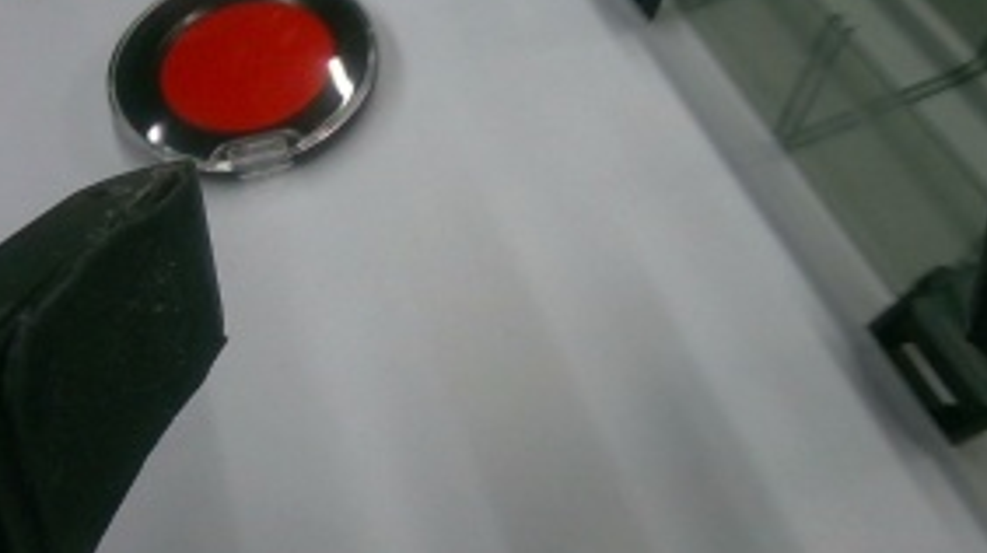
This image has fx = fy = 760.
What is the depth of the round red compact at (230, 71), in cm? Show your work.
True size ≈ 6.0 cm
Endpoints: (110, 71), (372, 71)
Size in pixels = 372 - 110 = 262 px
Depth = focal length · true size / size in pixels = 760 · 6.0 / 262 = 17.4 cm
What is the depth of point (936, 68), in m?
0.192
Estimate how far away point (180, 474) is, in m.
0.137
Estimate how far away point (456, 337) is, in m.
0.151
